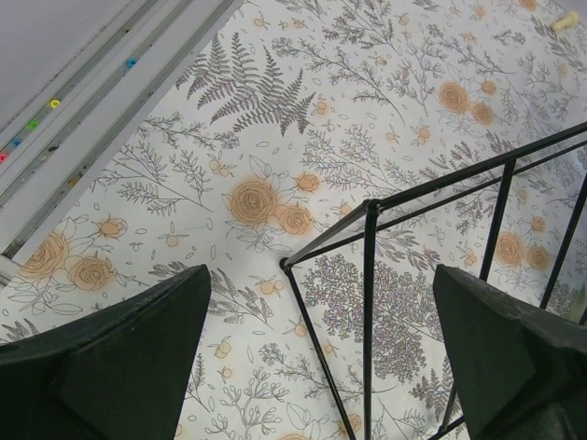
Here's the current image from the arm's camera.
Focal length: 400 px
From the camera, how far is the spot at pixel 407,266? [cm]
39.0 cm
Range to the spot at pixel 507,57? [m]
0.483 m
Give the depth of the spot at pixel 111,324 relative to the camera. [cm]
9.1 cm
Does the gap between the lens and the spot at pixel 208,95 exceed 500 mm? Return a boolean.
False
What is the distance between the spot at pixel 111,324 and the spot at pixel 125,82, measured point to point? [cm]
35.1 cm
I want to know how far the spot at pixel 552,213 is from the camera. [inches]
17.6 in
